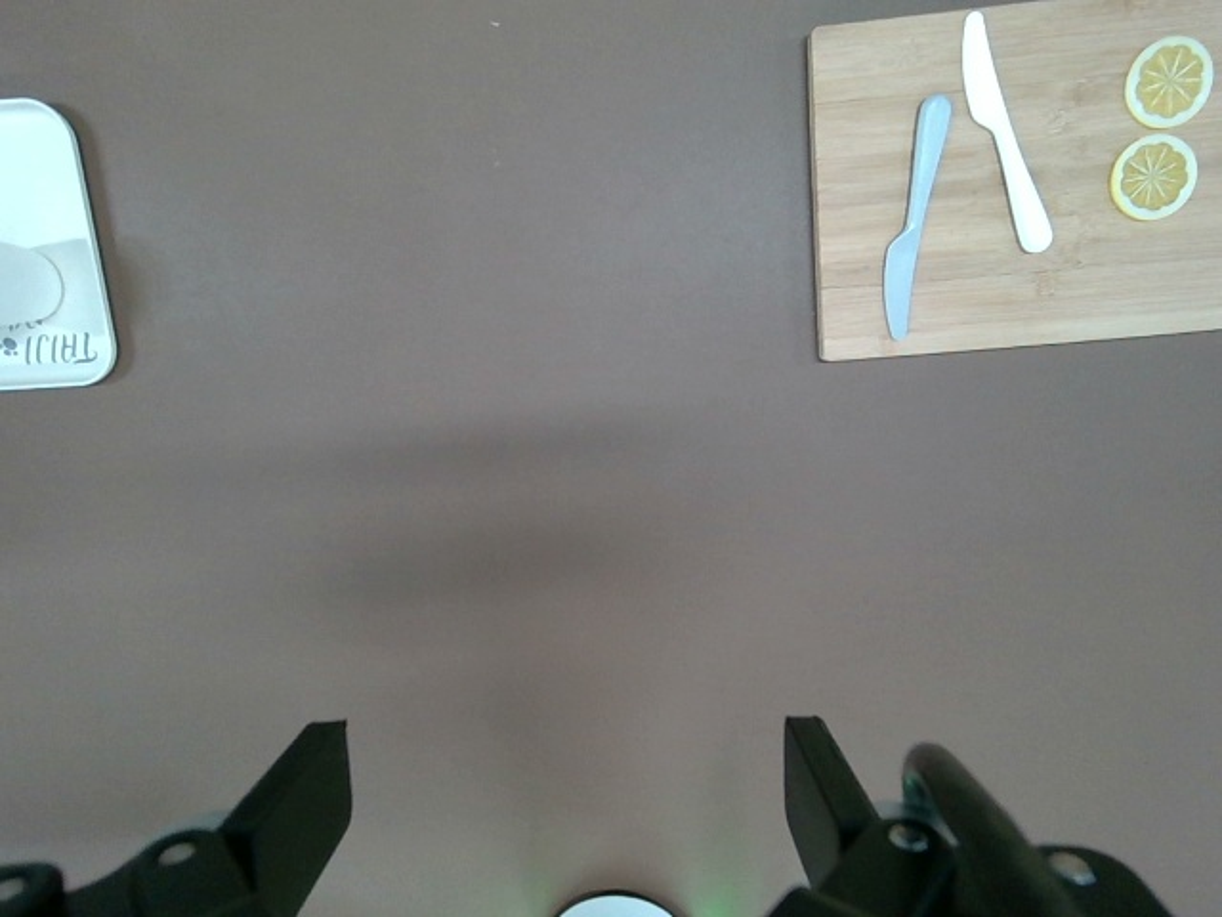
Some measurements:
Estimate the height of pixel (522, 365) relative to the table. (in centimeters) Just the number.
0.0

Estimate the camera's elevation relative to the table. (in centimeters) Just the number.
59.0

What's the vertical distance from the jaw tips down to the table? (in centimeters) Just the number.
44.2

